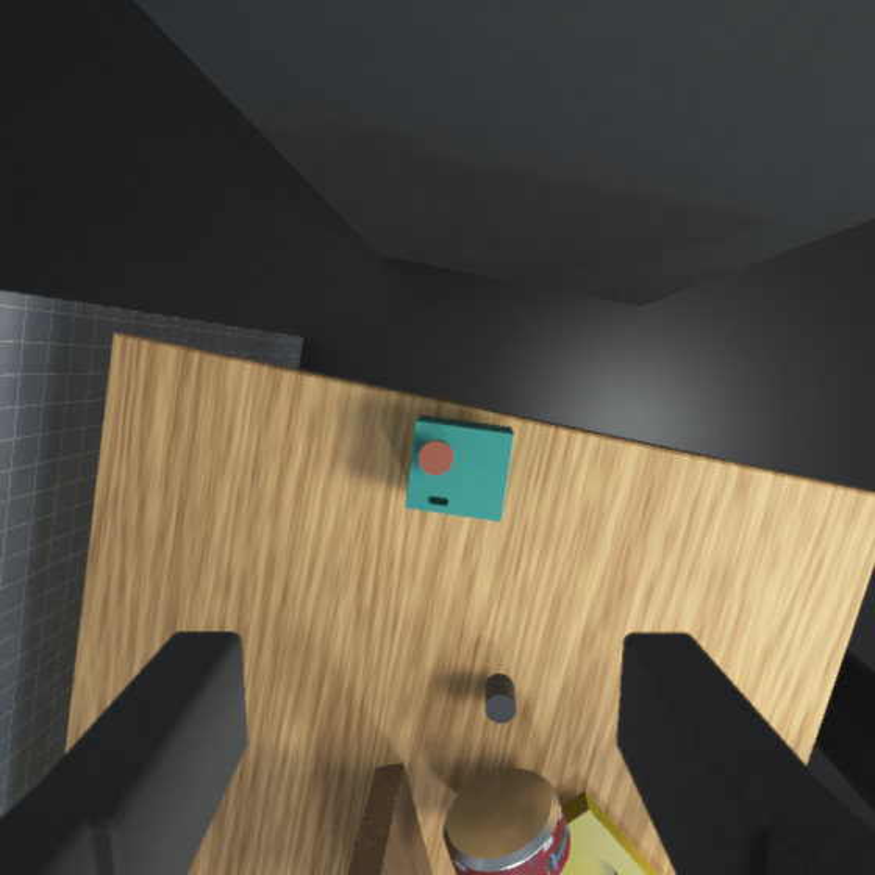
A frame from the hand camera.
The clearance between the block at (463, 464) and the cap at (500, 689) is 5.1 inches.
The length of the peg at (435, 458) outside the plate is 0.3 inches.
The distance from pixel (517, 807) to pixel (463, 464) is 9.6 inches.
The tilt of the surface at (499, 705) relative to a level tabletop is 1°.
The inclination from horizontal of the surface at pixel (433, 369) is 0°.
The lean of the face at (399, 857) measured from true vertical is 0°.
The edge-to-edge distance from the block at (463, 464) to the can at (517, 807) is 7.8 inches.
